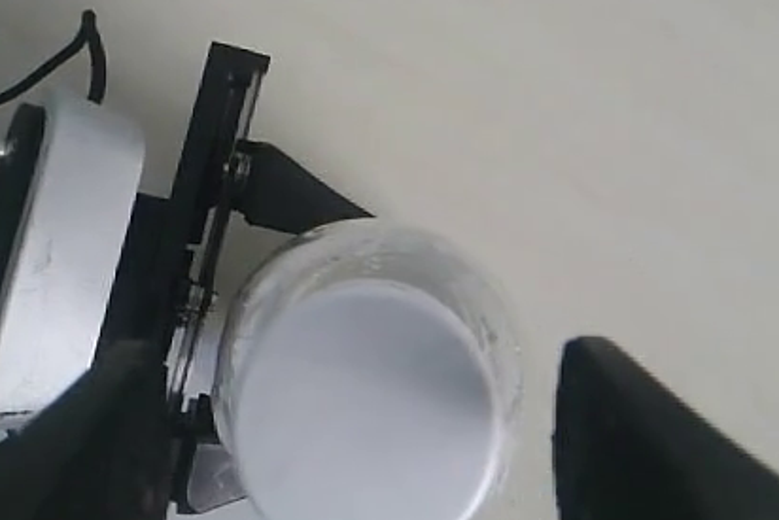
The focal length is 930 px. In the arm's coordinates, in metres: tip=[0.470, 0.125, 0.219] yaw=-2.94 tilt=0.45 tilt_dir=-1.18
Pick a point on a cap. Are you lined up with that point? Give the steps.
Cap: at (362, 422)
Where the gripper would land: (369, 404)
Gap right in the image: about -0.001 m
Gap up in the image: about -0.003 m
Image right, in the arm's axes = (cos(yaw), sin(yaw)) = (cos(-2.94), sin(-2.94)) = (-0.980, -0.200)
Image up, in the arm's axes = (-sin(yaw), cos(yaw)) = (0.200, -0.980)
Move = gap right * image right + gap up * image up = -0.001 * (-0.980, -0.200) + (-0.003) * (0.200, -0.980) = (0.000, 0.003) m
Target = tip + move = (0.470, 0.125) + (0.000, 0.003) = (0.470, 0.128) m
Length of the move = sqrt(0.000^2 + 0.003^2) = 0.003 m
Lined up (within 0.02 m)? 0.003 < 0.02, so yes
